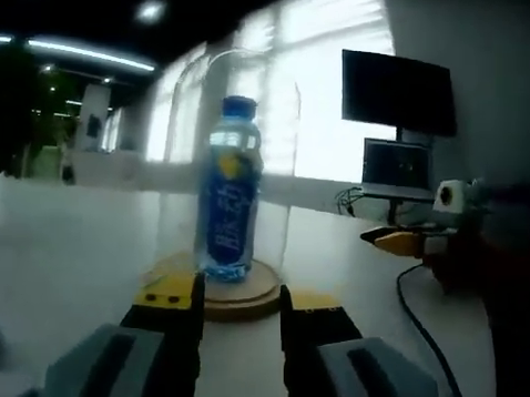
the blue Mizone bottle physical width ... 6 centimeters
deeper of the dark monitor and the blue Mizone bottle ... The dark monitor
